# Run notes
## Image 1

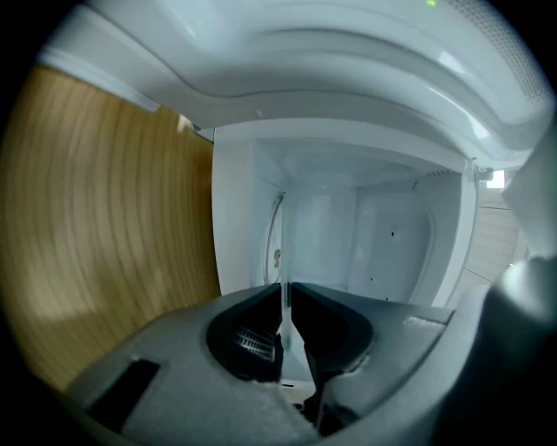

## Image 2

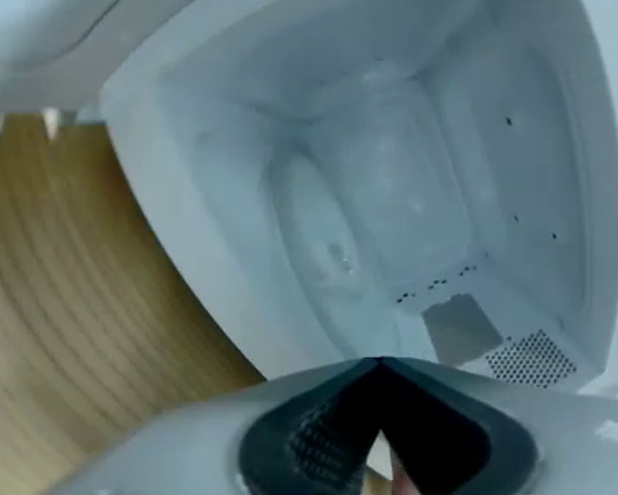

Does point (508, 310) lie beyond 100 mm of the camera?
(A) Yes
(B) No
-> (A)
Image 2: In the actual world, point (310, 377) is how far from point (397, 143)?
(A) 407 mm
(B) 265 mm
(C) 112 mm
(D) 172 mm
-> (B)
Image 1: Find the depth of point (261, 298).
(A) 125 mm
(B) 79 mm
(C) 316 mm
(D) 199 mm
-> (B)
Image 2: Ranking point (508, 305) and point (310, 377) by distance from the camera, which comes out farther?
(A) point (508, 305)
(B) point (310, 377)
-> (A)
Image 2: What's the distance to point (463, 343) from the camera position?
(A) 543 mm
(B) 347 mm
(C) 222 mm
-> (C)
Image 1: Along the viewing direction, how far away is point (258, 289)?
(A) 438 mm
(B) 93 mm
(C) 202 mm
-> (B)
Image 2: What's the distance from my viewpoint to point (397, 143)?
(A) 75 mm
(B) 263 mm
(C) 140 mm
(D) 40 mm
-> (B)
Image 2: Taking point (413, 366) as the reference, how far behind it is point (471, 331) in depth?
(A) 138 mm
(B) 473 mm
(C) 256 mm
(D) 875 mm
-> (A)
